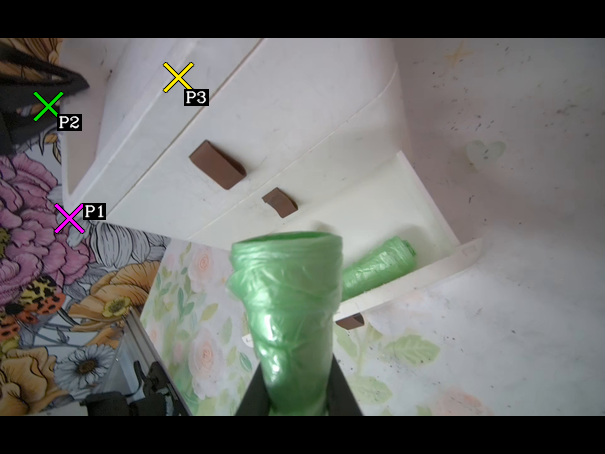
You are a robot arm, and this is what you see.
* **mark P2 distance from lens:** 204mm
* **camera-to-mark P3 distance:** 111mm
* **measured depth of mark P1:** 466mm
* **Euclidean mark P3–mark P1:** 566mm
